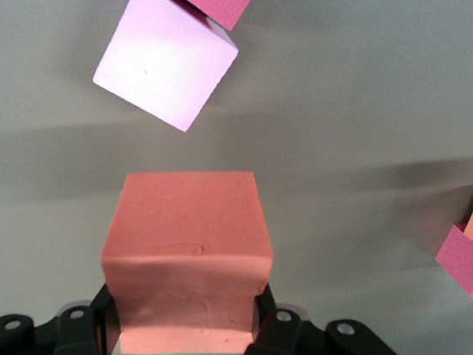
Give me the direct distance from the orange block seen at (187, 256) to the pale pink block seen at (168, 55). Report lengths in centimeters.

11.5 centimeters.

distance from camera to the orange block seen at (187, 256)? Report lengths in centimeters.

12.0 centimeters.

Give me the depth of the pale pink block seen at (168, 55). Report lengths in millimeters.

184 millimeters.

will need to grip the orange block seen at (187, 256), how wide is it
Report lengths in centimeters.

6.2 centimeters.

